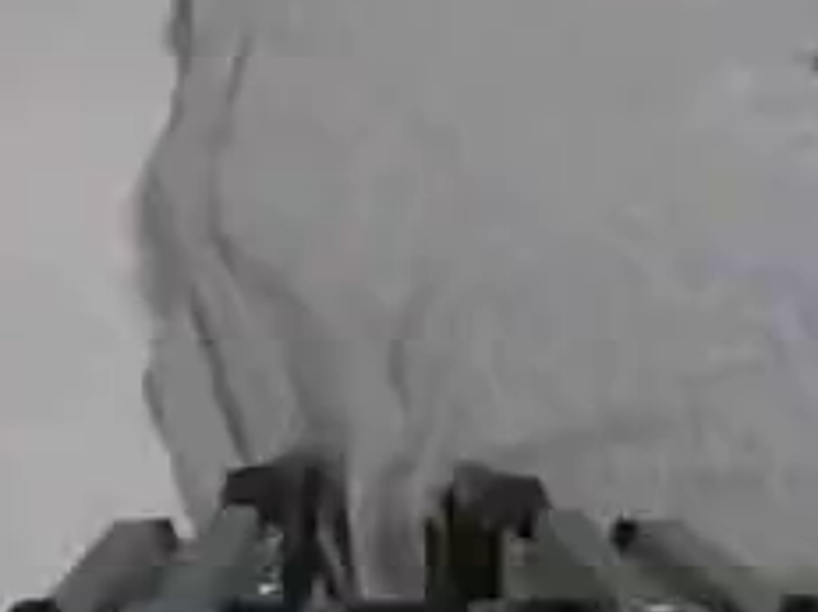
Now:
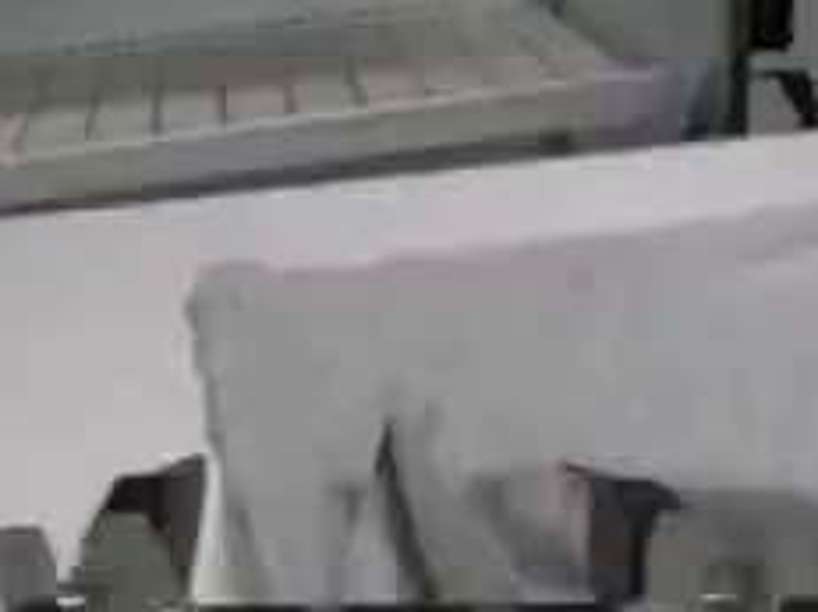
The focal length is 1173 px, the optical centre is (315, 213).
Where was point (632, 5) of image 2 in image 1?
out of view
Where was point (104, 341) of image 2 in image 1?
out of view
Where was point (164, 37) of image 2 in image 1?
out of view
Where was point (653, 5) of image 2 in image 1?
out of view
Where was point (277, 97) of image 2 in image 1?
out of view
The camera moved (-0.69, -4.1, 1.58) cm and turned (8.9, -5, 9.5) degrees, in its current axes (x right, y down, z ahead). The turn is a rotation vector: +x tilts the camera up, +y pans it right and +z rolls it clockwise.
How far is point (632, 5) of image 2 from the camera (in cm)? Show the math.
Same point in image 1: out of view, so can't triangulate
Estimated depth ≈ 103.3 cm
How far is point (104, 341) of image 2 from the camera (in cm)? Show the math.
Same point in image 1: out of view, so can't triangulate
Estimated depth ≈ 45.9 cm
